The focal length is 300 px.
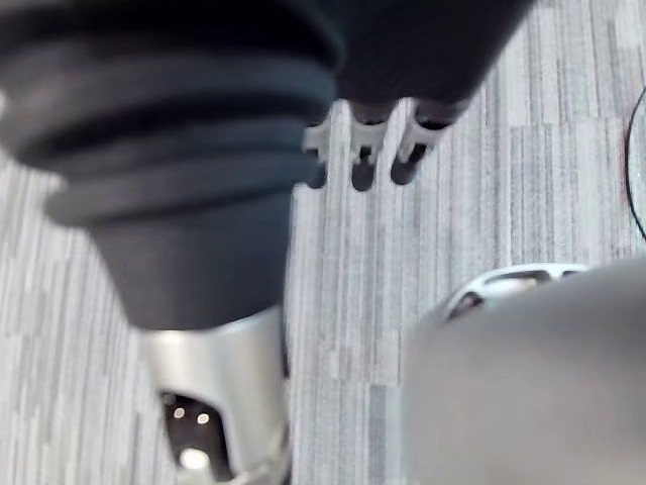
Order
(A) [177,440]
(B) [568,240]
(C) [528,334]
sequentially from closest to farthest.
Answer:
(A) [177,440], (C) [528,334], (B) [568,240]

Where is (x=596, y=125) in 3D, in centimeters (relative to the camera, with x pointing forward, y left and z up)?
(48.3, -45.1, 20.4)

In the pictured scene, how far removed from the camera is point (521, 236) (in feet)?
1.641

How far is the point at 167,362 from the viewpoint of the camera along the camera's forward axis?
8.6cm

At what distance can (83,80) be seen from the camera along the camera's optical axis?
2.56 inches

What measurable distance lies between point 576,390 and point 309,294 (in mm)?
549

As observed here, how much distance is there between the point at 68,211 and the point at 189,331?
0.143 ft

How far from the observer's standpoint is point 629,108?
0.468 m

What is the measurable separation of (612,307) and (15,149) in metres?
0.180

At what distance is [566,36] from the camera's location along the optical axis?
0.521 m

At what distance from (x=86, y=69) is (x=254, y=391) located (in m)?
0.085

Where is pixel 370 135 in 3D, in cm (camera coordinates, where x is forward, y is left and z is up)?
(14.5, -2.7, 5.6)

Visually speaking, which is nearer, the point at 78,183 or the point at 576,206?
the point at 78,183

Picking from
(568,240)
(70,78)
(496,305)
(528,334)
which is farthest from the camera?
(568,240)

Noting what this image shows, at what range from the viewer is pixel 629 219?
44.7cm

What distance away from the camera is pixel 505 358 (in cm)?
13.5

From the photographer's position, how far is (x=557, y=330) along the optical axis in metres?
0.113

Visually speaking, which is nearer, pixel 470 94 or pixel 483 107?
pixel 470 94

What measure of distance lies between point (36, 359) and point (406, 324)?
44.61 inches

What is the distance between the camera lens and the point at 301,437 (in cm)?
59.3

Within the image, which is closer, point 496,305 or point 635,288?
point 635,288

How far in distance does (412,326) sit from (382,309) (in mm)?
61

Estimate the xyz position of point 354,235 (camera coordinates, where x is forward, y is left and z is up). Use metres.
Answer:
(0.616, -0.081, 0.035)
